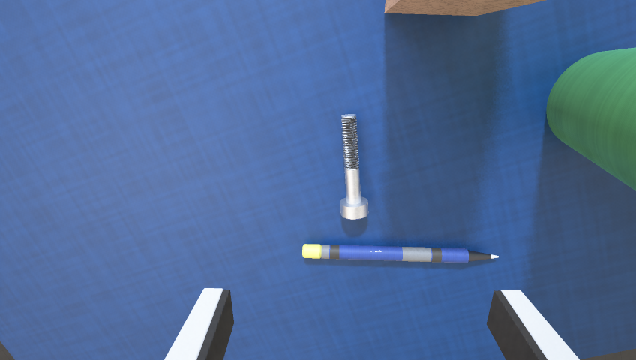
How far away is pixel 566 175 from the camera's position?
0.19 m

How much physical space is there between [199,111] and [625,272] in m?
0.26

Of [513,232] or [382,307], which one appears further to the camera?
[382,307]

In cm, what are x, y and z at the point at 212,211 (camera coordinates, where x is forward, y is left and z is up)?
(21.7, 6.2, -1.8)

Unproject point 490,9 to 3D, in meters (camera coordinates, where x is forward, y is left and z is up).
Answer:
(0.141, -0.066, 0.065)

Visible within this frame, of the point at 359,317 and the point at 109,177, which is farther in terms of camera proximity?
the point at 359,317

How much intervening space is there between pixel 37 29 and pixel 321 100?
15.0cm

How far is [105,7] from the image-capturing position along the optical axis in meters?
0.18

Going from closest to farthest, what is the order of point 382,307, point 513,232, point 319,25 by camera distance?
point 319,25, point 513,232, point 382,307

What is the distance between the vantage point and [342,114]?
0.629ft

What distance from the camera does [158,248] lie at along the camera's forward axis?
0.751 feet

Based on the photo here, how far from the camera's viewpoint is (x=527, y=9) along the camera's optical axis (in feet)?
0.55

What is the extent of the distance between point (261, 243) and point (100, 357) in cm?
15.8

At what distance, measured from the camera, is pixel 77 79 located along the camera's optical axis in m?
0.20

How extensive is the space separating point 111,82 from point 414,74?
15.8 cm

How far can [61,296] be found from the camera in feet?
0.81

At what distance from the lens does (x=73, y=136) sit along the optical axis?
0.21 meters
